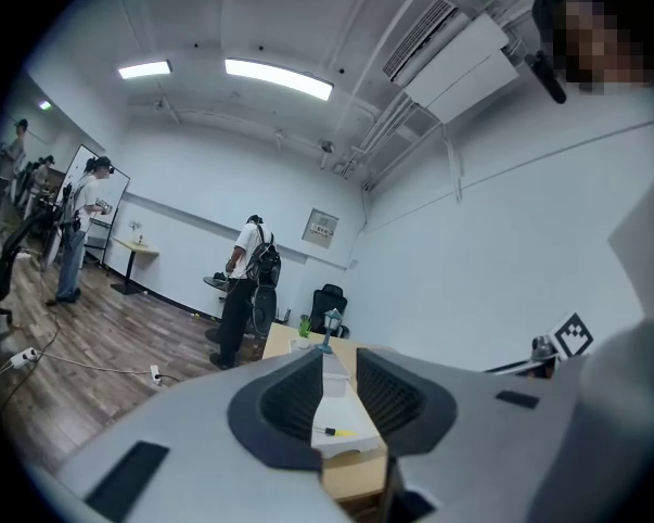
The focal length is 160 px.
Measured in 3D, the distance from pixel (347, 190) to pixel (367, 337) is 2.37 m.
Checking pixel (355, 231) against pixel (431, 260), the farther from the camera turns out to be pixel (355, 231).
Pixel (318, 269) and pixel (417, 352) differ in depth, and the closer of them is pixel (417, 352).
